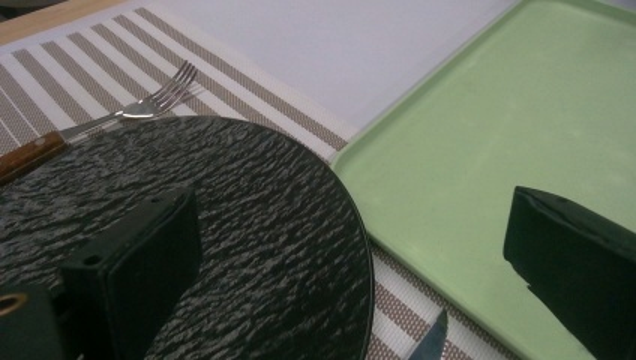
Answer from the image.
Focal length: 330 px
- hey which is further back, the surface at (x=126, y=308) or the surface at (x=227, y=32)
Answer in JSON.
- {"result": "surface at (x=227, y=32)"}
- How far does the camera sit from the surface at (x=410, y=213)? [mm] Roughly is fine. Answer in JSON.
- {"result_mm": 198}
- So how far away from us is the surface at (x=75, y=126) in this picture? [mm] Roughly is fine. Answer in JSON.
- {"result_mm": 231}
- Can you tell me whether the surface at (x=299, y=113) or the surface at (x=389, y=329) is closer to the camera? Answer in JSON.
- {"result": "surface at (x=389, y=329)"}
